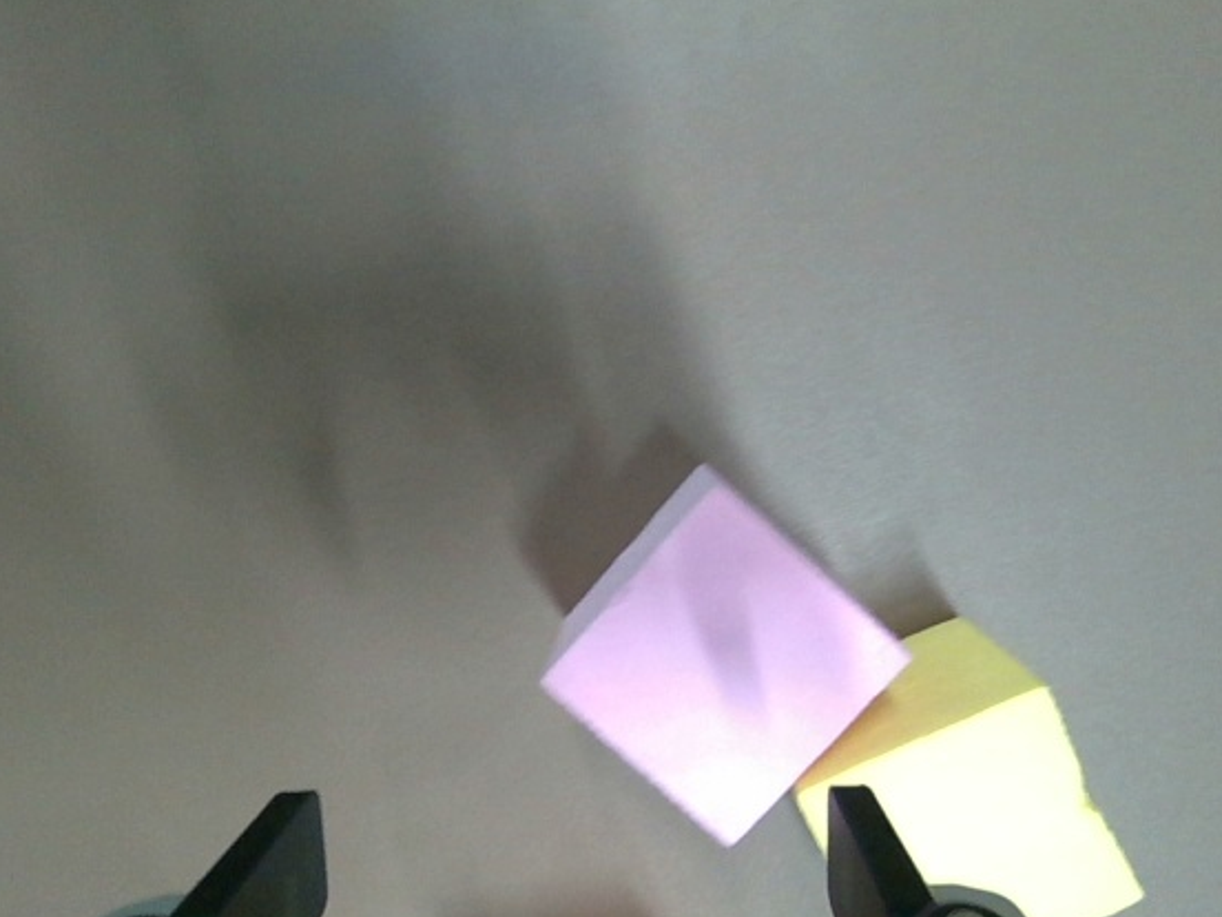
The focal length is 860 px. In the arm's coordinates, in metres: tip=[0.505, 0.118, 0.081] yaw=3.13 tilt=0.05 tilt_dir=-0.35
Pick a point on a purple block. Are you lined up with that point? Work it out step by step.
Purple block: at (713, 658)
Going straight down, the gripper lands at: (592, 729)
Offset right in the picture ≈ 0.028 m
Offset up in the picture ≈ 0.016 m
Picture right, in the arm's axes = (cos(yaw), sin(yaw)) = (cos(3.13), sin(3.13)) = (-1.000, 0.012)
Picture up, in the arm's axes = (-sin(yaw), cos(yaw)) = (-0.012, -1.000)
Move = offset right × picture right + offset up × picture up = 0.028 × (-1.000, 0.012) + 0.016 × (-0.012, -1.000) = (-0.028, -0.016) m
Goal = tip + move = (0.505, 0.118) + (-0.028, -0.016) = (0.477, 0.102) m
Length of the move = √((-0.028)² + (-0.016)²) = 0.032 m
Lined up (within 0.02 m)? 0.032 ≥ 0.02, so no
